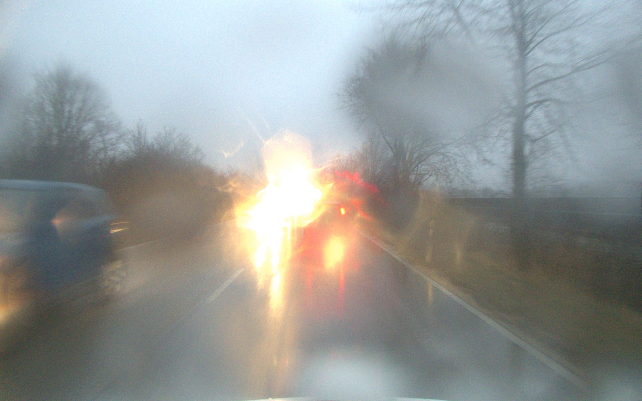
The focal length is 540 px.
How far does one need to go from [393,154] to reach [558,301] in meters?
28.0

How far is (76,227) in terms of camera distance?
6557 millimetres

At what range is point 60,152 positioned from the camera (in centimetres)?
2183

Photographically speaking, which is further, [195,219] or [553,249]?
[195,219]

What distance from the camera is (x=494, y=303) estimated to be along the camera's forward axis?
26.8 feet

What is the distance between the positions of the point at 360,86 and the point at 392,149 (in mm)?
6061

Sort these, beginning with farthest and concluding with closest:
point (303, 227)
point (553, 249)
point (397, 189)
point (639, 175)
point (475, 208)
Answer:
point (397, 189) > point (475, 208) > point (303, 227) > point (553, 249) > point (639, 175)

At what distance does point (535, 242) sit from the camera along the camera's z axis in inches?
544

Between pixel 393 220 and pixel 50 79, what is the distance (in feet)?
65.3

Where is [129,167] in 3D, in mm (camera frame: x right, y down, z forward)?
(-11334, -1627, 31057)

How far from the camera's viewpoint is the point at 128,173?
101ft

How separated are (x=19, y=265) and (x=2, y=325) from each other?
58 cm

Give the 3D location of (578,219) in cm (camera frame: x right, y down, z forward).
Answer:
(618, 51, 1321)

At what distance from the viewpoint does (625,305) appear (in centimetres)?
971

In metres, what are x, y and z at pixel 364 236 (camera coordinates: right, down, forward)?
(1.29, 1.28, 18.27)

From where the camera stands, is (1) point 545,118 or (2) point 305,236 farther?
(2) point 305,236

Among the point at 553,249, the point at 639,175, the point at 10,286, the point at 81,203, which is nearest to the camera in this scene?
the point at 10,286

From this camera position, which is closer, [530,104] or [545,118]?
[545,118]

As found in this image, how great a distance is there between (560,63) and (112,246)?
11.6m

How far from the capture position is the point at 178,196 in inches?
1563

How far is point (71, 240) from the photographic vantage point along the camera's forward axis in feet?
20.6

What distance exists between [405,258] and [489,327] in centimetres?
791

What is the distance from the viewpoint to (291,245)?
18.3m
